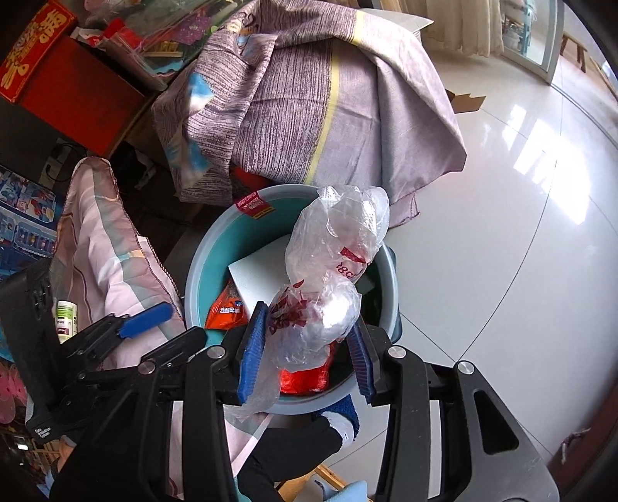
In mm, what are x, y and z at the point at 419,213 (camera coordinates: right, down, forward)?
(326, -101, 618)

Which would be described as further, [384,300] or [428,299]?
[428,299]

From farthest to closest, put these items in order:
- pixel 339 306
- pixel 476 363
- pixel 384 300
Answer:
pixel 476 363 > pixel 384 300 > pixel 339 306

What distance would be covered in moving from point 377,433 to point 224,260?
601 millimetres

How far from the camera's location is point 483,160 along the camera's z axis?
57.8 cm

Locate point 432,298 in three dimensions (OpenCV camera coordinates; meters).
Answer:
(0.330, 0.128, 0.546)

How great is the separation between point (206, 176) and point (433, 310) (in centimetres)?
58.3

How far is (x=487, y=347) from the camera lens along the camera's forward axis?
44.7 centimetres

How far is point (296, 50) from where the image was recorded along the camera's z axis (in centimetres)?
23.2

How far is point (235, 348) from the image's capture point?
0.09 meters

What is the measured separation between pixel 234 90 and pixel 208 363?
0.980 feet

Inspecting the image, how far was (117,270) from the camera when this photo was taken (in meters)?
0.23

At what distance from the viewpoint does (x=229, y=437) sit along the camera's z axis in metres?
0.17

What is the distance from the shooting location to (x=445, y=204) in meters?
0.60

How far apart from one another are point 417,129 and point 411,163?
0.245 ft

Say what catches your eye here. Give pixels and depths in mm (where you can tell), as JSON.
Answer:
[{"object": "purple striped blanket", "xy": [309, 116], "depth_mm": 244}, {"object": "bin", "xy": [201, 262], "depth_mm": 272}, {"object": "crumpled clear plastic bag", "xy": [331, 270]}]

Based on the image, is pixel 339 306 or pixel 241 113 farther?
pixel 241 113

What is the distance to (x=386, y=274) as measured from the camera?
0.620 feet
